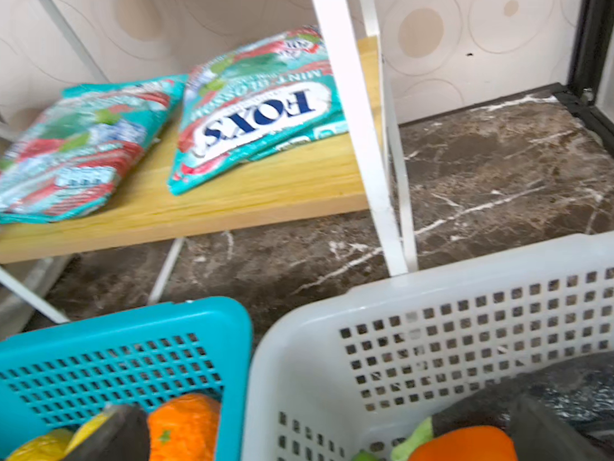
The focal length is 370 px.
<question>In reach or out of reach: with a 0.081 m straight-line reach from the fingertips, is the eggplant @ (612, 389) within reach? Answer yes or no.</question>
<answer>no</answer>
<question>Looking at this image, would you say the yellow fruit @ (39, 454) sits more than 0.22 m from the gripper's fingertips in a direct line? Answer yes or no.</question>
<answer>yes</answer>
<question>Pretend the robot grabs the eggplant and brings it to the white basket @ (373, 356). Does the gripper carry it left or right in the frame?</question>
<answer>left</answer>
<question>To come in line with the gripper, should the orange round fruit @ (184, 422) be moved right or left in this photo?</question>
<answer>right</answer>
<question>Would the fingertips end up beyond the orange round fruit @ (184, 422) if the gripper moved forward exactly 0.08 m? Answer yes or no.</question>
<answer>no</answer>
